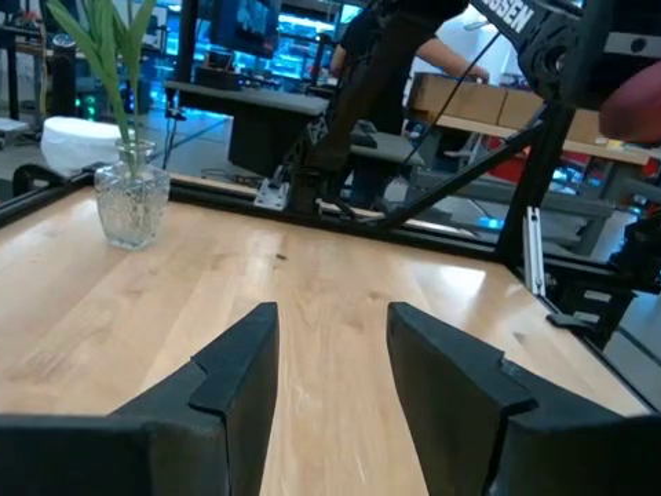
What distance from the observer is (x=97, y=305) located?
0.41 m

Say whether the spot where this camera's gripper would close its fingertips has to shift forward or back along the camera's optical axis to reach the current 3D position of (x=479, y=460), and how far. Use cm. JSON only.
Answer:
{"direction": "back", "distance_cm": 4.3}

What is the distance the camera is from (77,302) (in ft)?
1.33

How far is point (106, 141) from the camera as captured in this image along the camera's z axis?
89.10 inches

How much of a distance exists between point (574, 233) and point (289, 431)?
10.997 ft

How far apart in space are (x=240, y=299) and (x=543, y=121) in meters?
0.56

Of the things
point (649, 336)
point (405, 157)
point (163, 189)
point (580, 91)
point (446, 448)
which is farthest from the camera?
point (649, 336)

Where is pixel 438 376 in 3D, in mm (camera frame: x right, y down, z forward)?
(19, 22, 79)

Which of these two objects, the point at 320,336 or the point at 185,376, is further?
the point at 320,336

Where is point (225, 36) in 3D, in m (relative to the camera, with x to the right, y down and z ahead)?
(-0.302, -0.603, 1.253)

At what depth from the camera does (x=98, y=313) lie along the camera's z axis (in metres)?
0.40

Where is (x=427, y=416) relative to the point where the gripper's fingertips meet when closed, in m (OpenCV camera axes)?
(0.017, 0.011, -0.025)

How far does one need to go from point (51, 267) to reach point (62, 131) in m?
2.22

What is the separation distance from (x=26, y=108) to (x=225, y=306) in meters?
5.50

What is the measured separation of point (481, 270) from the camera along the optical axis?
74.6 cm

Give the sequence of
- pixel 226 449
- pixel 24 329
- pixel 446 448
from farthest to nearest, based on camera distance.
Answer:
pixel 24 329, pixel 446 448, pixel 226 449

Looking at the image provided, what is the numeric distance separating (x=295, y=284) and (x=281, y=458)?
270mm

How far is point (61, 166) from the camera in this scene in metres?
2.33

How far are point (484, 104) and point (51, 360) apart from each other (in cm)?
243.9

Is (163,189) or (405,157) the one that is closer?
(163,189)

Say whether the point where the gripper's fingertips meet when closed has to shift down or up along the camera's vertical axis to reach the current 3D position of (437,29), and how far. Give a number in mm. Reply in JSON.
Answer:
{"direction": "up", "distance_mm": 282}

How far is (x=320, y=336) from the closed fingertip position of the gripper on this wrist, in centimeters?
34.7

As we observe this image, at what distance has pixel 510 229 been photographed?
0.80m

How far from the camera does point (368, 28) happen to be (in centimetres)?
58.0

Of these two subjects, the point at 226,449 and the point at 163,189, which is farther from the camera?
the point at 163,189

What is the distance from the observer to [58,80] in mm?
2884

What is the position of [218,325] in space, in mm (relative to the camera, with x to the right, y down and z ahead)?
(-110, 76, 426)
